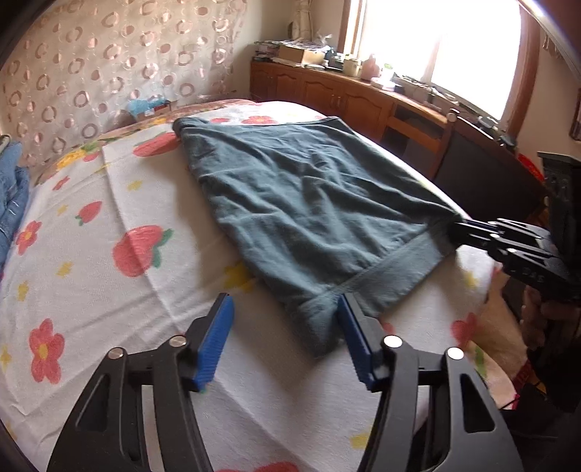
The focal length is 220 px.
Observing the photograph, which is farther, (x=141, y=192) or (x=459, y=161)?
(x=459, y=161)

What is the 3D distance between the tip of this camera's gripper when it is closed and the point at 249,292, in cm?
2.9

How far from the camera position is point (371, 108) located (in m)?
1.148

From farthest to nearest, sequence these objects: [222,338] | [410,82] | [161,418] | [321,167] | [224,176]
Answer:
1. [410,82]
2. [321,167]
3. [224,176]
4. [222,338]
5. [161,418]

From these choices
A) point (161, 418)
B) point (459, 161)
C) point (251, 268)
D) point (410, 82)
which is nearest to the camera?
point (161, 418)

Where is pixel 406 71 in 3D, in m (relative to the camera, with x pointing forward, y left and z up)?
(1.133, -0.936, 1.336)

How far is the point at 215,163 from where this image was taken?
0.690ft

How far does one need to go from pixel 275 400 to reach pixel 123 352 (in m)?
0.085

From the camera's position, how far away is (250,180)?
204mm

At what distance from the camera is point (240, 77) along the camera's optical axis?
1.738m

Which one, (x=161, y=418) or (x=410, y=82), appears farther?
(x=410, y=82)

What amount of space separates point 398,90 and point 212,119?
1523 millimetres

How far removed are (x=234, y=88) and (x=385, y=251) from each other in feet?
7.664

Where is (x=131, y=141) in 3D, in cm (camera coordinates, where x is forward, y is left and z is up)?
(28.4, 25.6, 17.6)

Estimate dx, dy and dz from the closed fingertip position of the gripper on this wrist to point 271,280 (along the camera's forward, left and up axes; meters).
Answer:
(0.012, 0.008, 0.013)

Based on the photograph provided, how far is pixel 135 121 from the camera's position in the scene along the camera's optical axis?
1.438 meters

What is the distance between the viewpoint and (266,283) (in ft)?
0.479

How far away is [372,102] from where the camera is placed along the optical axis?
3.667ft

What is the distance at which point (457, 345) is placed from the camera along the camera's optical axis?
130 mm

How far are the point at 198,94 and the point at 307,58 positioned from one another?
3.413ft

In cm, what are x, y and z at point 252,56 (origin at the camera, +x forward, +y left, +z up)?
(161.2, 31.3, 185.6)

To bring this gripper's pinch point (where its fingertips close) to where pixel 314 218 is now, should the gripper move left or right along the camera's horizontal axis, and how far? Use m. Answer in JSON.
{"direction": "right", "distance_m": 0.025}

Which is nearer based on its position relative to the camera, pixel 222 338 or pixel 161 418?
pixel 161 418

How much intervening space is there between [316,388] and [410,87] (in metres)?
1.776

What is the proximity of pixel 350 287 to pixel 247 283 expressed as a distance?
7.0 centimetres

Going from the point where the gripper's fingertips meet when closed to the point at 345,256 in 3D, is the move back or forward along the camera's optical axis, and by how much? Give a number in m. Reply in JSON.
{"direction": "forward", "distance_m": 0.026}

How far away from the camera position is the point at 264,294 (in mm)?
148
